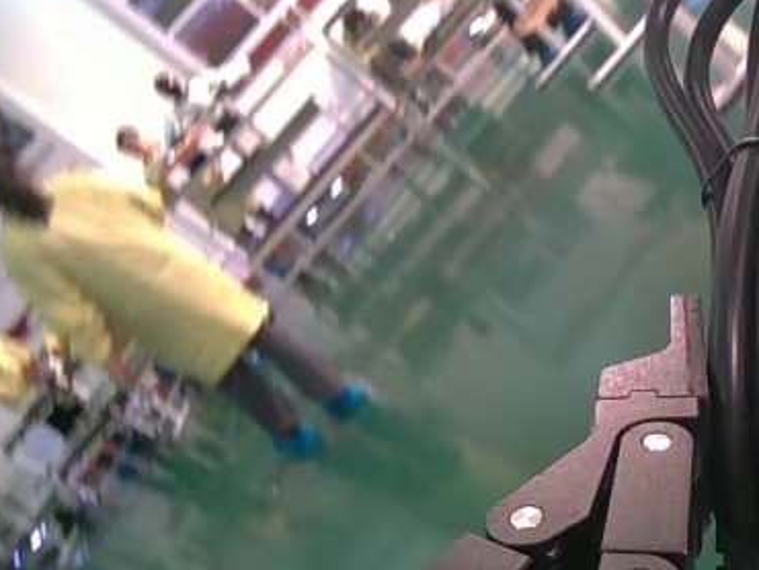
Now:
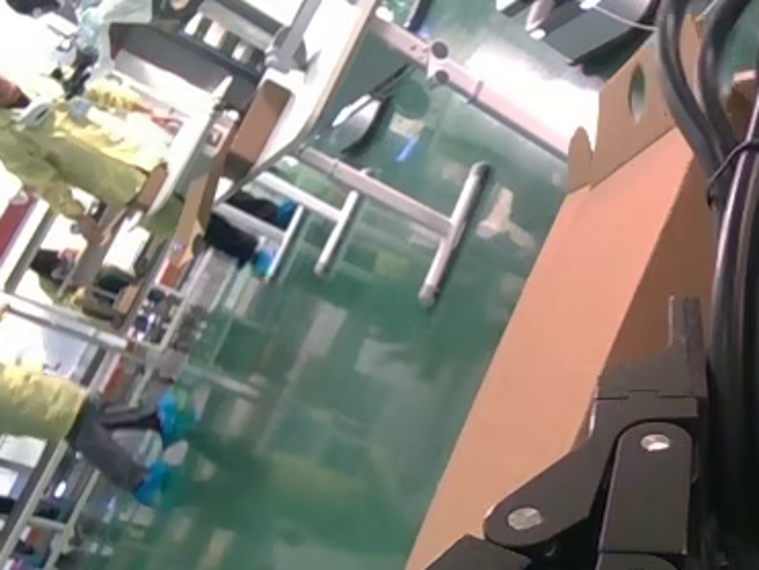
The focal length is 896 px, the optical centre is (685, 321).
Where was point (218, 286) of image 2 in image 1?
[484, 81]
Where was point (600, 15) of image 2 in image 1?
out of view
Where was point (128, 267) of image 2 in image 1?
[416, 42]
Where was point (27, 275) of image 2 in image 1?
[338, 23]
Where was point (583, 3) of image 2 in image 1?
out of view
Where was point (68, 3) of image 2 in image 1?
out of view
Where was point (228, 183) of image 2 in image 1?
out of view
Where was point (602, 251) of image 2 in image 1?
out of view
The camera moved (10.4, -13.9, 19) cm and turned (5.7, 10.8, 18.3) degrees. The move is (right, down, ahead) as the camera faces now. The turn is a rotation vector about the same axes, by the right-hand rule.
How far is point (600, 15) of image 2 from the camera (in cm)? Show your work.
Match in image 1: out of view, so can't triangulate
Depth ≈ 201.3 cm
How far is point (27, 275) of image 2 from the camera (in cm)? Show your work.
Match in image 1: (338, 23)
Lens distortion: too large to triangulate
Depth ≈ 511.4 cm
